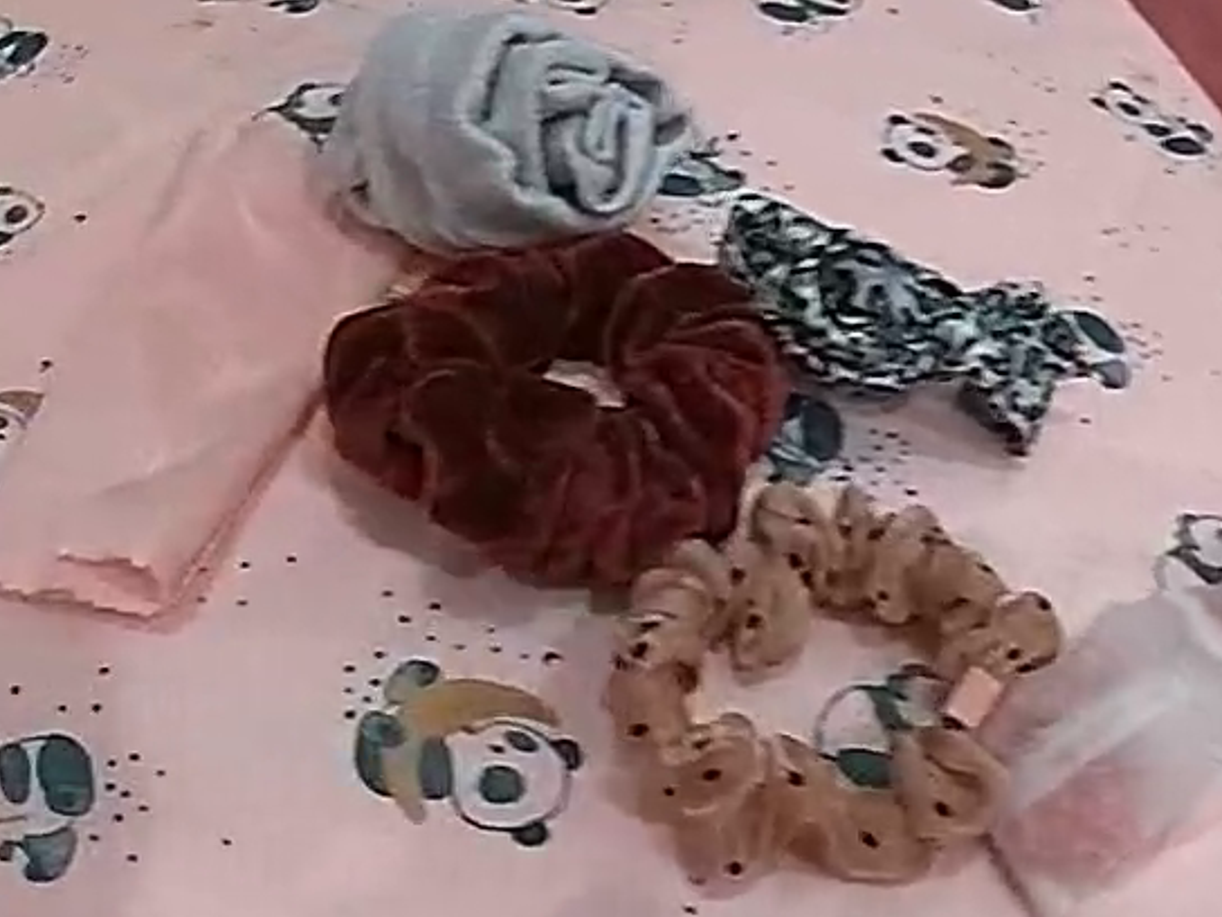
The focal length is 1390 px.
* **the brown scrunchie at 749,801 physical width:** 62 millimetres.
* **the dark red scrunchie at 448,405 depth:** 206 millimetres.
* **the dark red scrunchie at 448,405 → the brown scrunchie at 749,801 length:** 74 millimetres.
